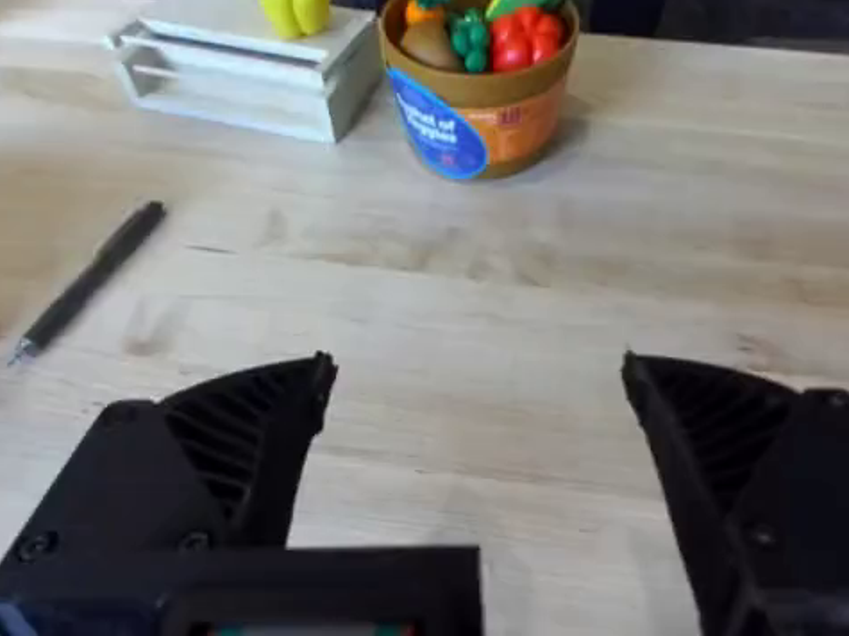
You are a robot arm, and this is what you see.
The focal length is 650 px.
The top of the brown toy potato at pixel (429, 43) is 4 inches above the work surface.
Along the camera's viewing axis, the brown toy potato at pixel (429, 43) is 17 inches out.
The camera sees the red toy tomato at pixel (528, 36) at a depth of 17 inches.
